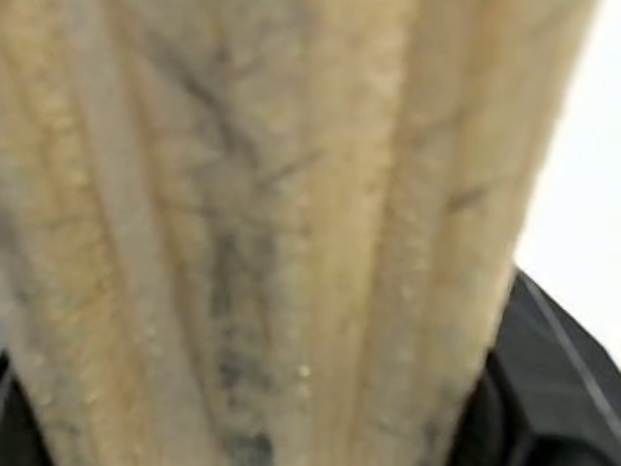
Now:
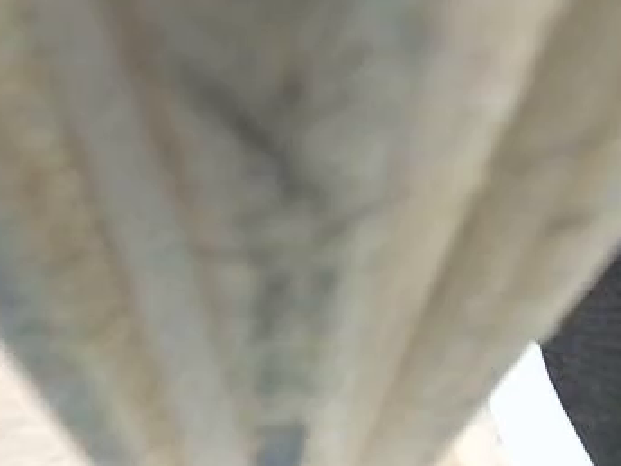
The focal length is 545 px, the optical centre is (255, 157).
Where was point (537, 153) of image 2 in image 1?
moved
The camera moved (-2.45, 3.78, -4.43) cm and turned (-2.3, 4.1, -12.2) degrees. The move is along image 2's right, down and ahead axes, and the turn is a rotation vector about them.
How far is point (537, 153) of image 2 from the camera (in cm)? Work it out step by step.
Same point in image 1: it moved, so can't triangulate
Depth by eye ≈ 6.5 cm
